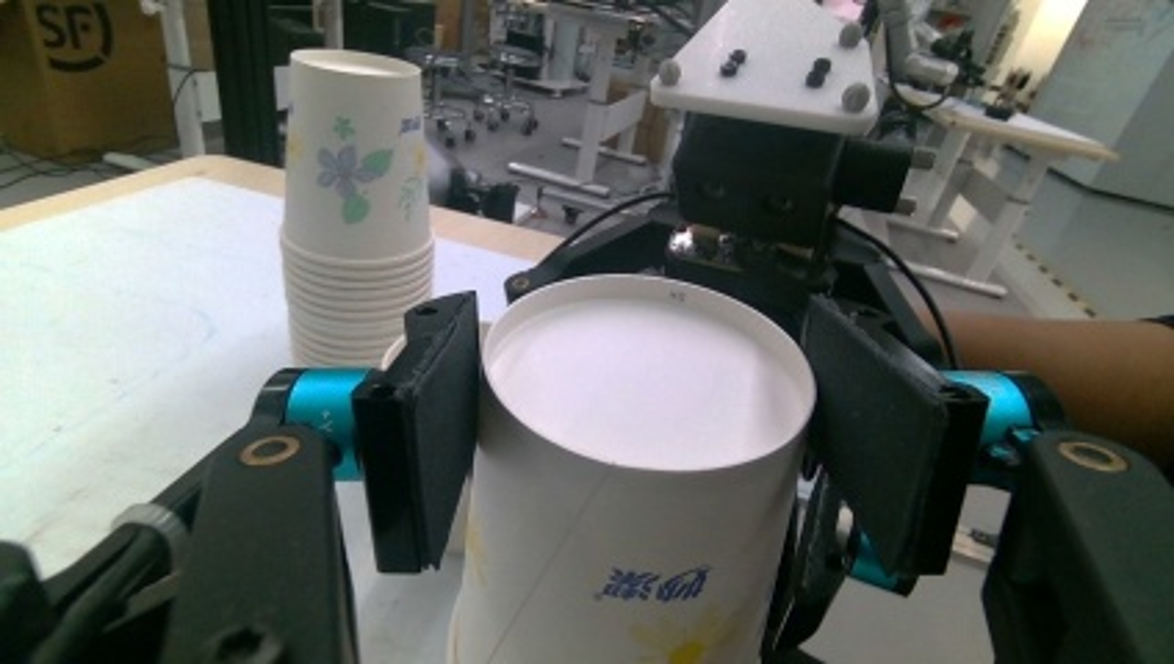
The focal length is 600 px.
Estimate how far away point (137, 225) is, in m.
0.457
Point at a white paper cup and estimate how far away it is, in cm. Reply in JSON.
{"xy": [649, 394], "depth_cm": 8.5}
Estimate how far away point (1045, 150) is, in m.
2.297
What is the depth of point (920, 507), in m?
0.069
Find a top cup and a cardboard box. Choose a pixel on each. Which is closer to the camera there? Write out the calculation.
Top cup: at (355, 150), depth ≈ 24.9 cm
Cardboard box: at (84, 62), depth ≈ 194.5 cm
Depths: 24.9 < 194.5
Answer: top cup
